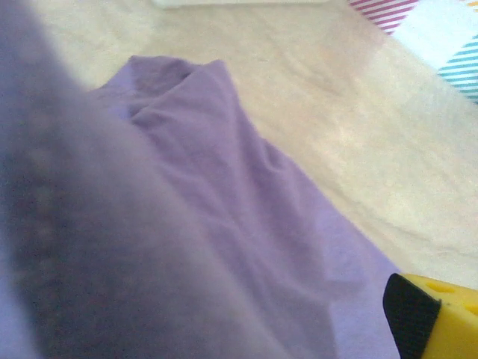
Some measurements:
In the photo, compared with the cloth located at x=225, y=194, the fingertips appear lower.
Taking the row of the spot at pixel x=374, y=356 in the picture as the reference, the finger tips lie above it.
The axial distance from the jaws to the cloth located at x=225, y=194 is 73 mm.
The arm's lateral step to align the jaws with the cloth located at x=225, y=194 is 8 mm to the left.
